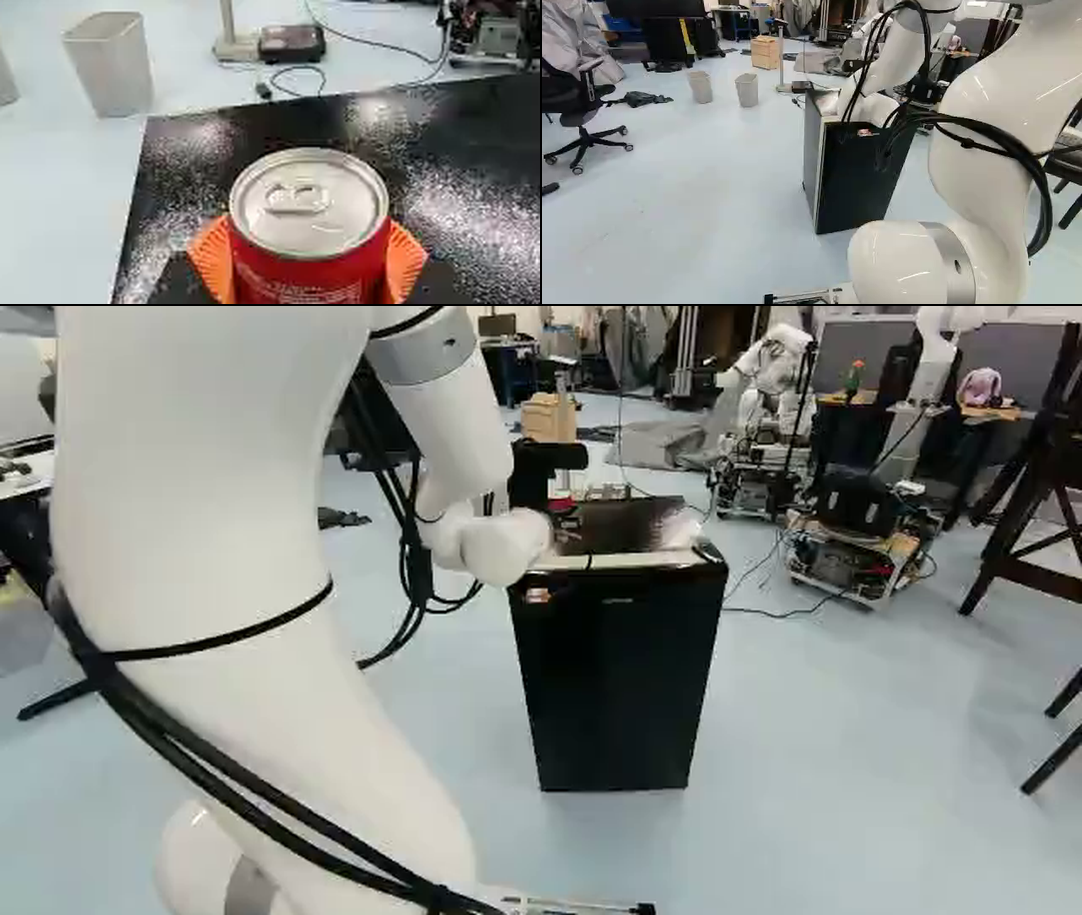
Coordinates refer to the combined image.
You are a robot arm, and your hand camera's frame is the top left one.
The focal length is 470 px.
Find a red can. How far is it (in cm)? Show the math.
Location: (309, 302)
Edge pixels: (238, 280), (381, 280)
Apparent span = 381 - 238 = 143 px
Physical span: about 5.0 cm
Depth = focal length * physical span / apparent span = 470 * 5.0 / 143 = 16.4 cm
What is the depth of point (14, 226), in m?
1.541
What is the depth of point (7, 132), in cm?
201.0
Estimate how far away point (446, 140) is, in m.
0.450
